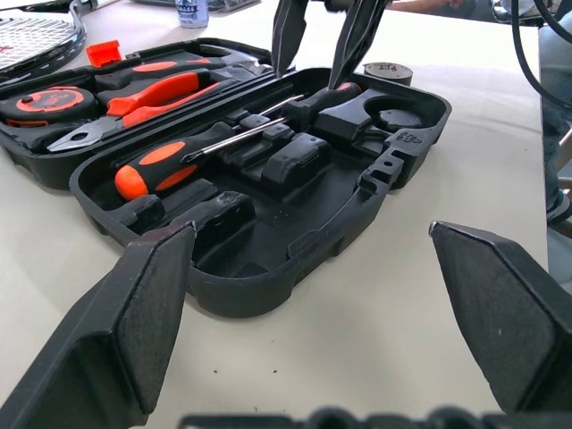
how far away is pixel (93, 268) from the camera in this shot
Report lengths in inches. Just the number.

6.2

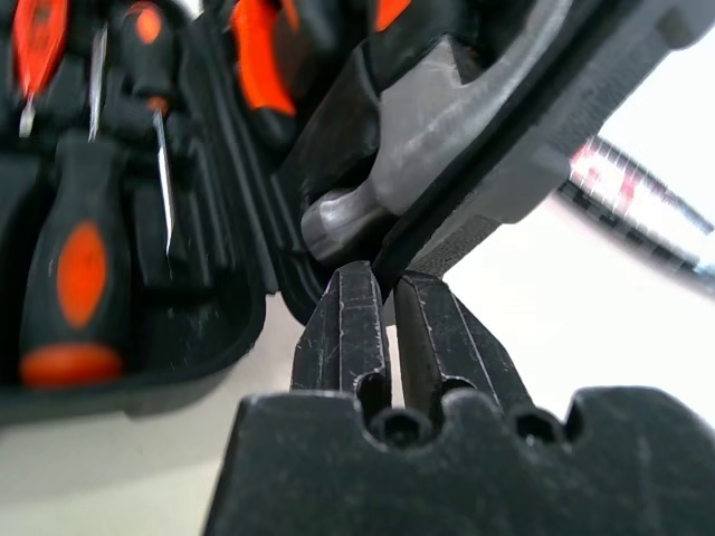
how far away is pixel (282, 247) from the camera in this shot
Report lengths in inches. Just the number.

6.1

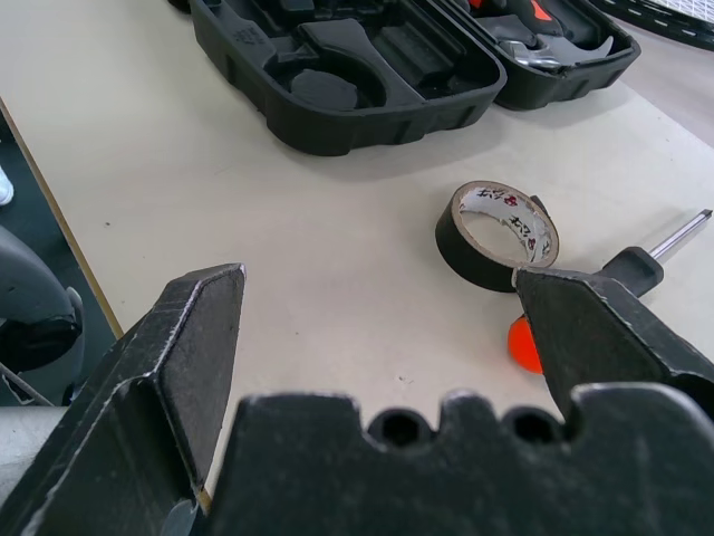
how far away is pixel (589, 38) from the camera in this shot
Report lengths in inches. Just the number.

12.4

